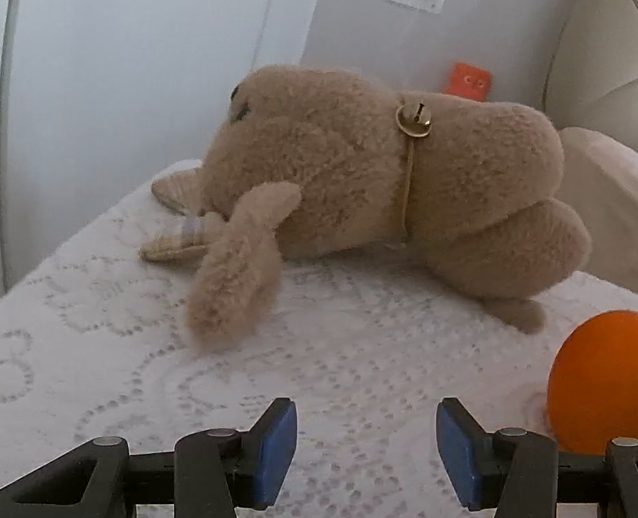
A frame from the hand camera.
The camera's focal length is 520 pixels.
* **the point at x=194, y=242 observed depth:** 0.245 m
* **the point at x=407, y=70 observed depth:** 1.532 m
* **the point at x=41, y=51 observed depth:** 0.447 m
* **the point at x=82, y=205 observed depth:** 0.646 m
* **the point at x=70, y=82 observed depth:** 0.520 m
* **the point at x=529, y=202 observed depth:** 0.259 m
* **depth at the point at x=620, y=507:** 0.066 m
